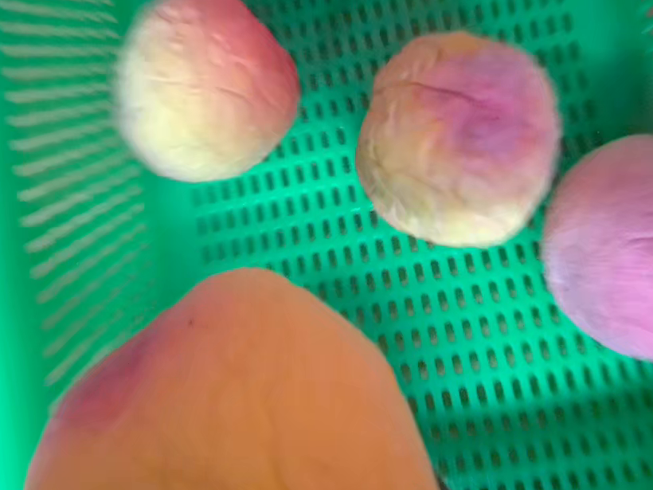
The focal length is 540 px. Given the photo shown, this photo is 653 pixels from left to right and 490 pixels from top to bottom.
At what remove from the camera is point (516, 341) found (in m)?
0.229

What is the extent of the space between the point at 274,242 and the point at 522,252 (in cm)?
10.0

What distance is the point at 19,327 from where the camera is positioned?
0.491ft

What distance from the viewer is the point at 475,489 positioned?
0.230 metres

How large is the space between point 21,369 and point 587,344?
204 mm

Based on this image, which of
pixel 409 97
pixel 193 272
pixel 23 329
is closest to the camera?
pixel 23 329

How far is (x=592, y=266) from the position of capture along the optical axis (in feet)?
0.585

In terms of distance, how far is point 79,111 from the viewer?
0.186 metres

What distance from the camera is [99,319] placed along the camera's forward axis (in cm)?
18.2

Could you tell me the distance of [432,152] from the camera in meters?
0.170

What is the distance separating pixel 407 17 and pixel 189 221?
12.4 cm

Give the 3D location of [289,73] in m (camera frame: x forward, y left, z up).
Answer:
(0.181, 0.014, 0.056)

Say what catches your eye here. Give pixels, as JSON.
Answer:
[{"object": "orange-yellow peach", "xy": [239, 462]}]

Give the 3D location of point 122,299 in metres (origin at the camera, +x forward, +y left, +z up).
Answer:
(0.196, 0.078, -0.019)

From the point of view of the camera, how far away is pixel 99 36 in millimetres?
201

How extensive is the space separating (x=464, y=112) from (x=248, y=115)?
0.223 ft

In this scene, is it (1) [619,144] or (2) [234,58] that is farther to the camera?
(1) [619,144]
